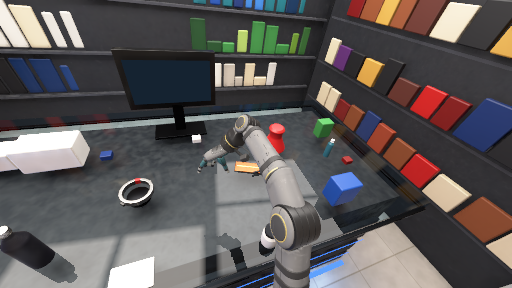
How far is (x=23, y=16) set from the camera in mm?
1686

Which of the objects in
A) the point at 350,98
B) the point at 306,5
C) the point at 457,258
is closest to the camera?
the point at 457,258

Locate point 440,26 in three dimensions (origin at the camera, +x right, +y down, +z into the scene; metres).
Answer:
(1.311, -0.835, 1.373)

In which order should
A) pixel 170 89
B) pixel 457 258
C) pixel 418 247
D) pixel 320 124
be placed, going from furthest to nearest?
1. pixel 418 247
2. pixel 457 258
3. pixel 320 124
4. pixel 170 89

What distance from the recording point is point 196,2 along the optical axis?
202.2cm

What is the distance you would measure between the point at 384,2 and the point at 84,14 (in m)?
2.746

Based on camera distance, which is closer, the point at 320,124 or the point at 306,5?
the point at 320,124

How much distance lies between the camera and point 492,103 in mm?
1183

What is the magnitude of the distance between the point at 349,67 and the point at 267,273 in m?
2.118

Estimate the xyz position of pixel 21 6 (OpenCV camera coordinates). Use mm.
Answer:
(-2000, -1173, 1648)

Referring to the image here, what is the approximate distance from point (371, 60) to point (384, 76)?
0.224 m

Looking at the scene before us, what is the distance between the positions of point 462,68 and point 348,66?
0.972 m

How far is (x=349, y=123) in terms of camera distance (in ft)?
7.326

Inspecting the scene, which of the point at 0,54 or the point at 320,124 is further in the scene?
the point at 0,54

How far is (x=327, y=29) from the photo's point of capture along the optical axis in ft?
7.905

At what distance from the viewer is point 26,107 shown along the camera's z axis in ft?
6.973

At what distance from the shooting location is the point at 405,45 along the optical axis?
162.0 centimetres

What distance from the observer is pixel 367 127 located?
202.9 cm

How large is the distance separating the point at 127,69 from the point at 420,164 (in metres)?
2.149

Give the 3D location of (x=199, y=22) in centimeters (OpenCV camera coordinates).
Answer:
(-62.7, -134.7, 214.2)

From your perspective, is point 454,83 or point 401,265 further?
point 401,265

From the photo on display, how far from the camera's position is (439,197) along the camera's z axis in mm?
1499

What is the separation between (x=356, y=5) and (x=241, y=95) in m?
1.709
